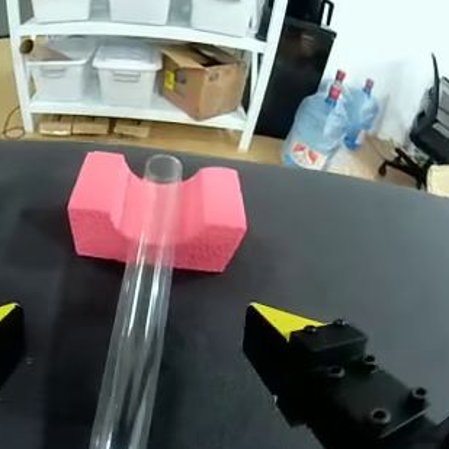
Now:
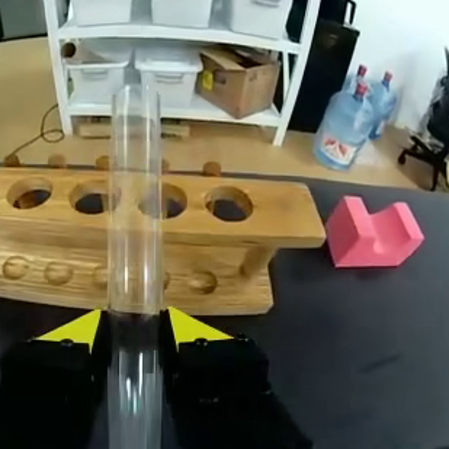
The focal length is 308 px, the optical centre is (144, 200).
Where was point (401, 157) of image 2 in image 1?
[382, 168]
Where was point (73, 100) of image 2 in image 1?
[34, 98]
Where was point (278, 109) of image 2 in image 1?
[245, 112]
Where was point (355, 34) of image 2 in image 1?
[331, 35]
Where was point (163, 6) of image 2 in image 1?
[120, 2]
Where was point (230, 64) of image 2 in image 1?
[188, 62]
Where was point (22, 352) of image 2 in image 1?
on the gripper
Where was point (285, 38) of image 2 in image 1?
[250, 36]
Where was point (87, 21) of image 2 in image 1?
[47, 18]
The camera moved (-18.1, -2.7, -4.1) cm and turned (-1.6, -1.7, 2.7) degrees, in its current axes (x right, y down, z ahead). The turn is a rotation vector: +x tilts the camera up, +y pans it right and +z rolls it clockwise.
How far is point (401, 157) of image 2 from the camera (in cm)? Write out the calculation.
Same point in image 1: (382, 168)
Lens distortion: too large to triangulate
Estimated depth ≈ 149.8 cm
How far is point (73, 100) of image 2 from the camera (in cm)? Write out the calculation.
Same point in image 1: (34, 98)
Lens distortion: too large to triangulate
Estimated depth ≈ 149.4 cm
